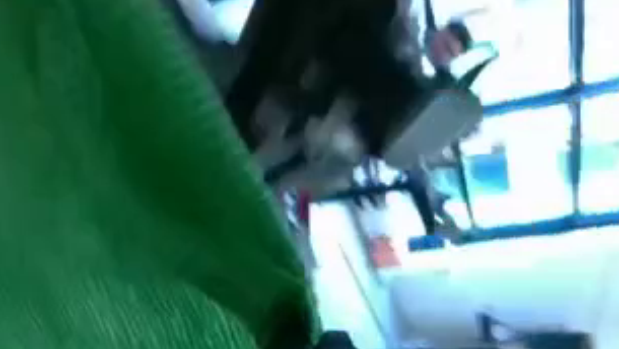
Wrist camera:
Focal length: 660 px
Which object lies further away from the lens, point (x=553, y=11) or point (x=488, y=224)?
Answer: Measured from the camera, the farther of point (x=553, y=11) and point (x=488, y=224) is point (x=488, y=224).
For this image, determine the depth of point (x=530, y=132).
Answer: From the viewpoint of this photo, point (x=530, y=132) is 4.12 meters away.
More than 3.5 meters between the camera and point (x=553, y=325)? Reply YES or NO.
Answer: YES
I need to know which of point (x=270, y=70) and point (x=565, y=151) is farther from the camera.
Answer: Depth comparison of point (x=270, y=70) and point (x=565, y=151): the farther is point (x=565, y=151).
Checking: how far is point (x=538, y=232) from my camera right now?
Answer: Point (x=538, y=232) is at a depth of 4.46 meters.
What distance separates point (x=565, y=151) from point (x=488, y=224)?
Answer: The actual distance between point (x=565, y=151) and point (x=488, y=224) is close to 0.67 meters.
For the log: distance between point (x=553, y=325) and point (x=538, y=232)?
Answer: The 3D distance between point (x=553, y=325) and point (x=538, y=232) comes to 0.68 meters.
